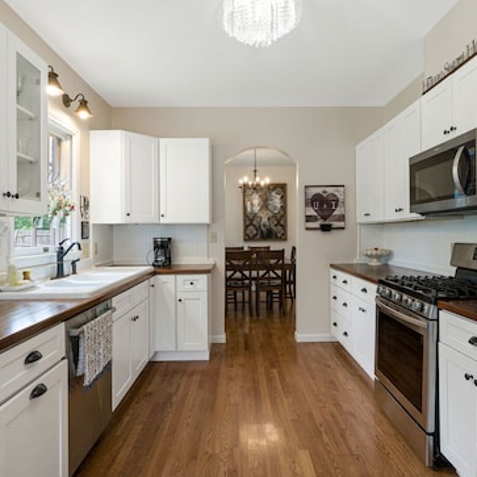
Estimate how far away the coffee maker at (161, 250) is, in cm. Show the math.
Endpoints: (162, 237), (161, 267)
Actual span ≈ 33.1 cm
Apparent span = √((162 − 161)² + (267 − 237)²) = 30 px
Focal length ≈ 340 px
Distance from the camera = focal length × actual span / apparent span = 340 × 33.1 / 30 = 375.1 cm
